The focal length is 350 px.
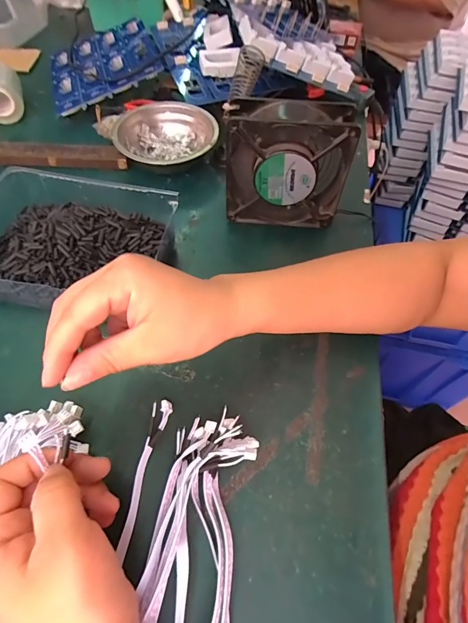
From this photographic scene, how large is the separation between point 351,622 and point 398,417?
25.2 cm

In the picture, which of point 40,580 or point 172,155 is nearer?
point 40,580

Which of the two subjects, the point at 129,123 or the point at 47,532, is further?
the point at 129,123

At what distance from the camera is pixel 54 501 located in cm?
17.4

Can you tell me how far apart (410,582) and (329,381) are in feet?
0.574

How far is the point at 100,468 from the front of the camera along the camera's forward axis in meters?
0.221

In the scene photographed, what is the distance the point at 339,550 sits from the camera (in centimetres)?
23.7

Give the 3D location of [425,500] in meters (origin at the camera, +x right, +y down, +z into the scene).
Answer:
(0.174, 0.172, 0.322)

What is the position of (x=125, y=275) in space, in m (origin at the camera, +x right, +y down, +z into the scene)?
(-0.060, -0.020, 0.196)

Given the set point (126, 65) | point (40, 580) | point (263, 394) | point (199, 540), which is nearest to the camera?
point (40, 580)

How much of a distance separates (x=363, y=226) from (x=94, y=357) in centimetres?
33.0

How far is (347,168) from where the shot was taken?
13.59 inches

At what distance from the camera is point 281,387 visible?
298 mm

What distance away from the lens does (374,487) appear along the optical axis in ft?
0.851

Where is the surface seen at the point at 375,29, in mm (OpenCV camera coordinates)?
(401, -797, 1002)

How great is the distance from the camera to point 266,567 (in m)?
0.230

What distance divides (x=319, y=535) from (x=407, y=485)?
138mm

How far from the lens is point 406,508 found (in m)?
0.313

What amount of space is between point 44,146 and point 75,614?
478 millimetres

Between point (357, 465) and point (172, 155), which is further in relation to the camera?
point (172, 155)

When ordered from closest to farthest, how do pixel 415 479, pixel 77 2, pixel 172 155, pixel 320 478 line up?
pixel 320 478, pixel 415 479, pixel 172 155, pixel 77 2

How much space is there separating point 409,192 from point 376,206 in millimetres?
81

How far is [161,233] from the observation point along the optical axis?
1.169 feet
